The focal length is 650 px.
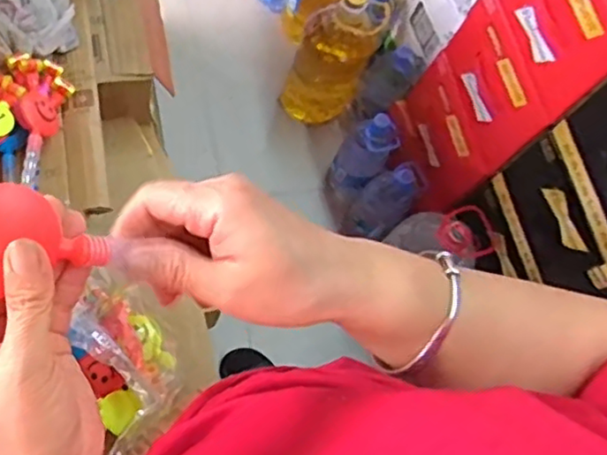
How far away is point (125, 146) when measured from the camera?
2.749ft

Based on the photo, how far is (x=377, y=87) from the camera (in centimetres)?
153.5

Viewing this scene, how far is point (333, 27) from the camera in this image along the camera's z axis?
1442 mm

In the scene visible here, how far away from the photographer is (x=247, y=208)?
0.307 meters

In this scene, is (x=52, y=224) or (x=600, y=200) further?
(x=600, y=200)

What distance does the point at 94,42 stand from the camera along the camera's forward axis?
0.828m

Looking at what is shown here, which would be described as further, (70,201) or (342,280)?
(70,201)

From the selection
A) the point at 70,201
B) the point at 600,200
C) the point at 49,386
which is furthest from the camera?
the point at 600,200

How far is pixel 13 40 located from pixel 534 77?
0.801 m

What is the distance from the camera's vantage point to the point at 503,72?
47.12 inches

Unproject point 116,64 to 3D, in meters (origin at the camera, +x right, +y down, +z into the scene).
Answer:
(-0.246, -0.212, 0.817)

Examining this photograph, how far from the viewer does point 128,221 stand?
1.041ft

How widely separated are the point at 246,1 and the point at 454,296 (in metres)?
1.577

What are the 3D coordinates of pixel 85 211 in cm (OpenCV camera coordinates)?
(-25.2, -1.9, 71.0)

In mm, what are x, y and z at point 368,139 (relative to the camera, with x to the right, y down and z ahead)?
(119, -182, 1427)

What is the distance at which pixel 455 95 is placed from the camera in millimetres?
1316

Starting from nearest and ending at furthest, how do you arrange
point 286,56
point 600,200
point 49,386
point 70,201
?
point 49,386 < point 70,201 < point 600,200 < point 286,56

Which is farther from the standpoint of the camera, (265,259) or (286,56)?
(286,56)

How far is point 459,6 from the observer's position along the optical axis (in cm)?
139.9

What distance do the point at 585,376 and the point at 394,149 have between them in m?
1.103

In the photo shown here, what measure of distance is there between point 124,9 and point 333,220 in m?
0.818

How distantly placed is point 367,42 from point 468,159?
1.136 ft

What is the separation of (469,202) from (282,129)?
50.4 cm
